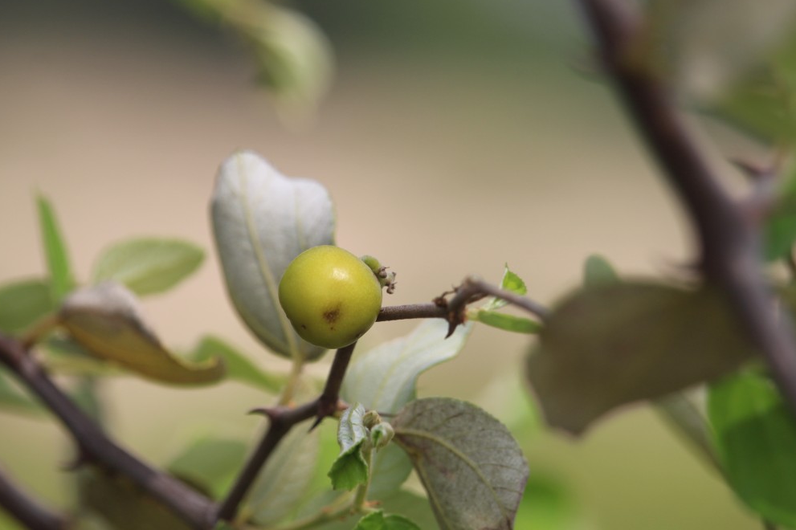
closer one (the dark brown twig at (285,426), the green leaf at (630,348)): green leaf
dist the green leaf at (630,348) to the green unripe fruit at (329,296) (cm): 4.7
farthest of point (254,242) and point (318,280): point (254,242)
the green unripe fruit at (329,296) camera depth (cm): 21.5
3D dist point (254,242) to the dark brown twig at (285,426) (cm): 3.8
Euclidean distance point (349,282) to point (318,280) (cm): 0.5
estimated depth of point (315,287) (cm): 21.6
